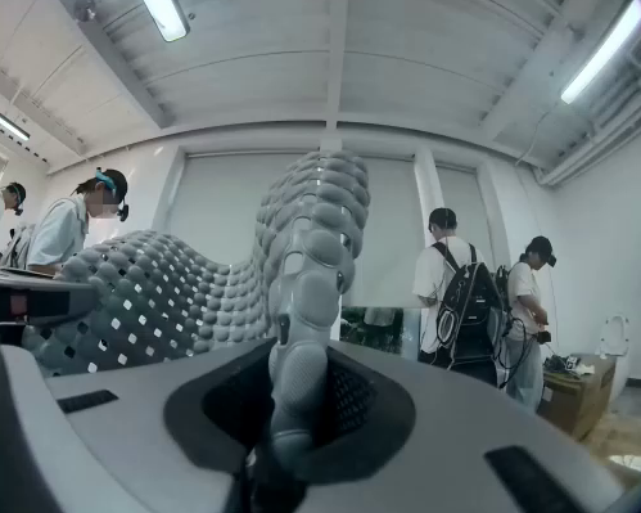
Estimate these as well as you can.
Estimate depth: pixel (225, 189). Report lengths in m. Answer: The depth is 1.713 meters.
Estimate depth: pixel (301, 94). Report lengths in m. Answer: The depth is 1.478 meters.
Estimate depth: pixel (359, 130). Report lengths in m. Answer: The depth is 1.705 meters.
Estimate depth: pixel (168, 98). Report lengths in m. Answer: The depth is 1.286 meters.
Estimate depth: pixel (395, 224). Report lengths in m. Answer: The depth is 1.723 meters.
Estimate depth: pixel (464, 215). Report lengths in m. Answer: The depth is 1.806 meters.
